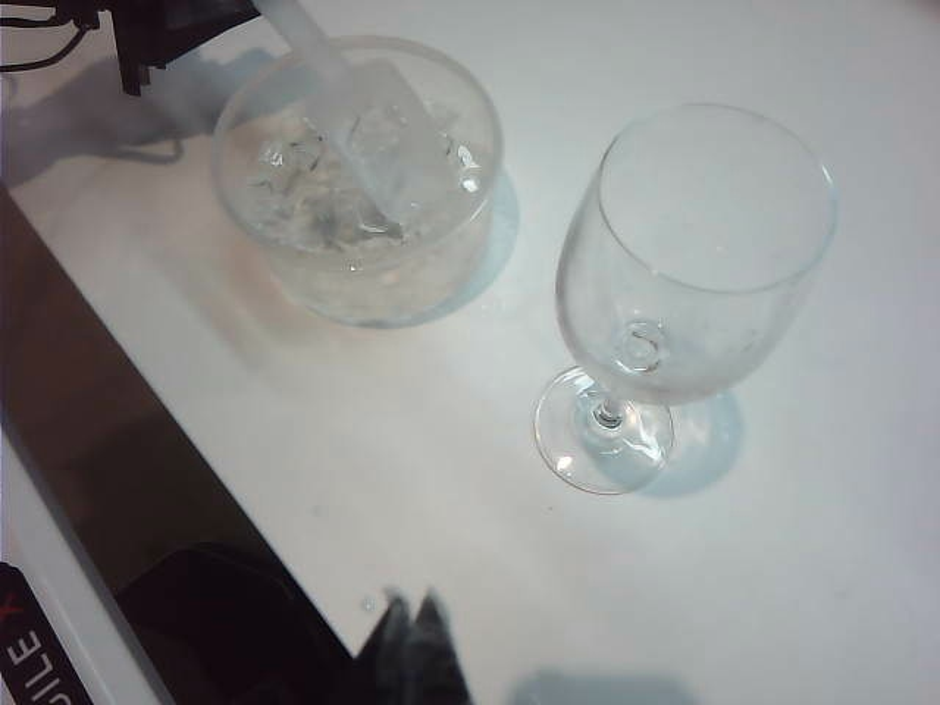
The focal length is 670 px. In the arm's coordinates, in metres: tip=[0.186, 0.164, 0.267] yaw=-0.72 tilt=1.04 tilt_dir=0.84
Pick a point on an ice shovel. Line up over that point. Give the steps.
Ice shovel: at (367, 127)
Spot straight below the gripper: (458, 677)
Offset right in the picture ~ -0.060 m
Offset up in the picture ~ 0.280 m
Picture right, in the arm's axes = (cos(yaw), sin(yaw)) = (cos(-0.72), sin(-0.72)) = (0.752, -0.659)
Picture up, in the arm's axes = (-sin(yaw), cos(yaw)) = (0.659, 0.752)
Move = offset right * picture right + offset up * picture up = -0.060 * (0.752, -0.659) + 0.280 * (0.659, 0.752) = (0.139, 0.250) m
Target = tip + move = (0.186, 0.164) + (0.139, 0.250) = (0.325, 0.414) m
Length of the move = sqrt(0.139**2 + 0.250**2) = 0.286 m
Lined up already (within 0.02 m)? 0.286 >= 0.02, so no
